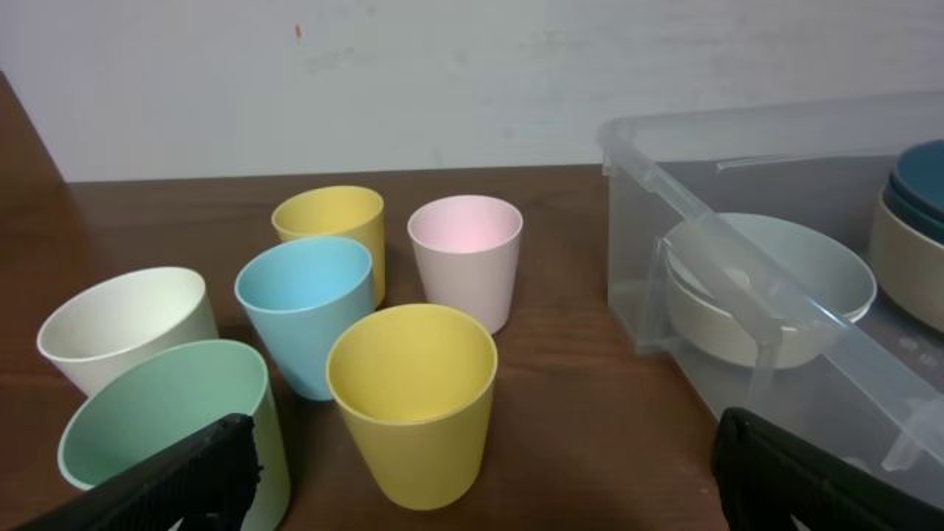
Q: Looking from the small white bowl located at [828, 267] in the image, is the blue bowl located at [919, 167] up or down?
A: Up.
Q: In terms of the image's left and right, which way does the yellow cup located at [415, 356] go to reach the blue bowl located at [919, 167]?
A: Right.
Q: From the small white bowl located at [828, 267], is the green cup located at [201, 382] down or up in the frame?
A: Down.
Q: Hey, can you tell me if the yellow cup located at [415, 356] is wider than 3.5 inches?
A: Nope.
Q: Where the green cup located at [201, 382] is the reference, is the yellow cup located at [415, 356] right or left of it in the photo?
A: Right.
